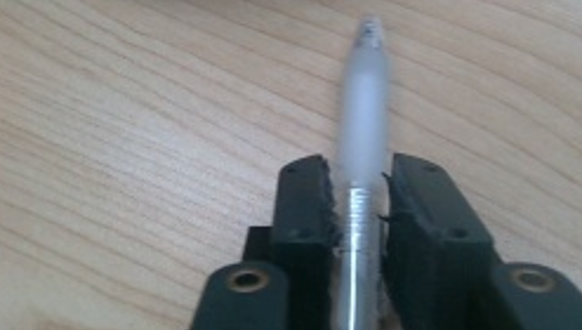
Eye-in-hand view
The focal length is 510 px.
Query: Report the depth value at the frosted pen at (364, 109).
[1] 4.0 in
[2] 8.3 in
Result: 1
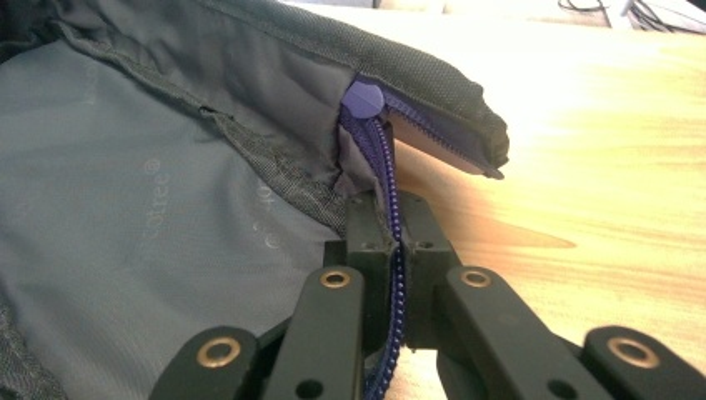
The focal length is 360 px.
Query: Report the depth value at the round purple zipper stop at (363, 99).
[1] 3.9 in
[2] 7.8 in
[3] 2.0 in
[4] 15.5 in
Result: 1
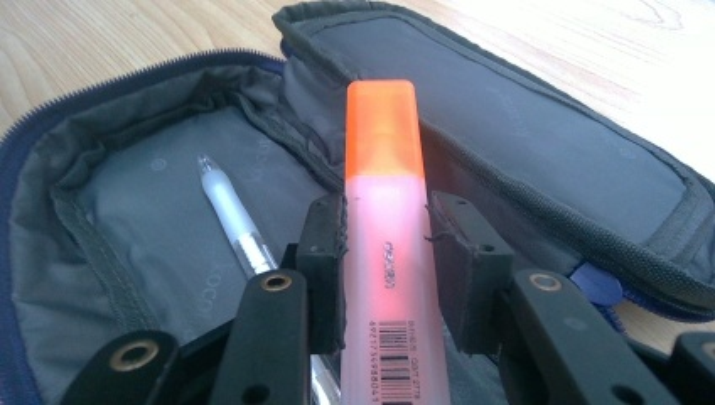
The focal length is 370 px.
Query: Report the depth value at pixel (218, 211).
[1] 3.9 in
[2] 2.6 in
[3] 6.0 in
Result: 3
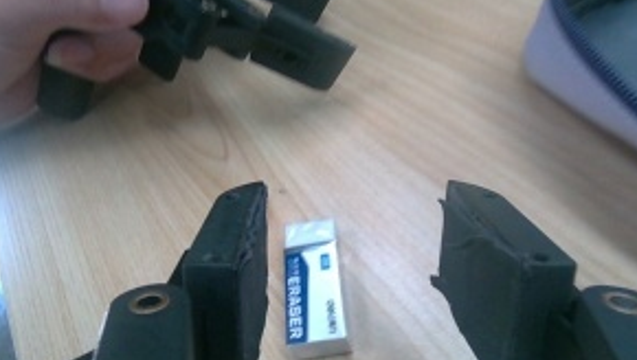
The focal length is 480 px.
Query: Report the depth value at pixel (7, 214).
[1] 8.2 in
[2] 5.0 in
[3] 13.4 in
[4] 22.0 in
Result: 1
